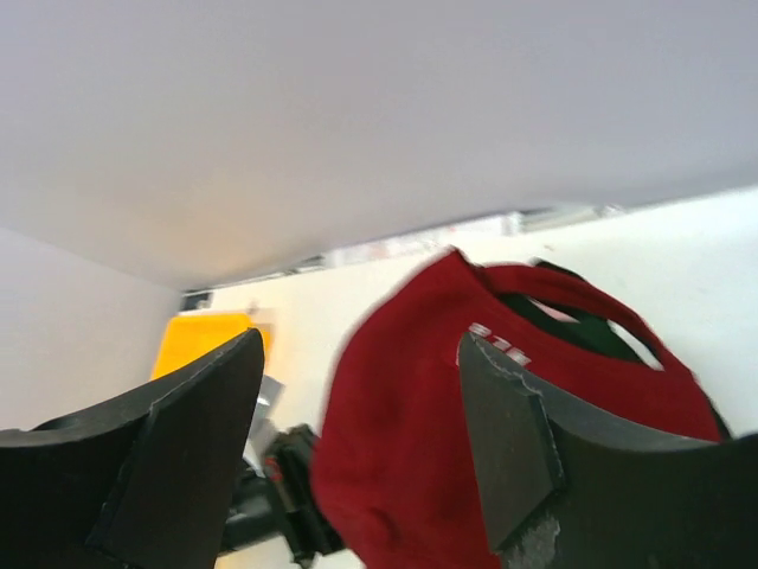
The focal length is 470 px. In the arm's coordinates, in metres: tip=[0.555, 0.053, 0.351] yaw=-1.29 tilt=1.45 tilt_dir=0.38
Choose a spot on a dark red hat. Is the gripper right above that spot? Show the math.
Dark red hat: at (393, 467)
Where the gripper would land: (628, 471)
Error right in the picture ≈ -0.038 m
Error up in the picture ≈ -0.026 m
Picture right, in the arm's axes = (cos(yaw), sin(yaw)) = (cos(-1.29), sin(-1.29)) = (0.277, -0.961)
Picture up, in the arm's axes = (-sin(yaw), cos(yaw)) = (0.961, 0.277)
Move = error right * picture right + error up * picture up = -0.038 * (0.277, -0.961) + (-0.026) * (0.961, 0.277) = (-0.036, 0.029) m
Target = tip + move = (0.555, 0.053) + (-0.036, 0.029) = (0.519, 0.082) m
Distance to move = sqrt((-0.036)^2 + 0.029^2) = 0.046 m
Lined up (within 0.02 m)? 0.046 >= 0.02, so no
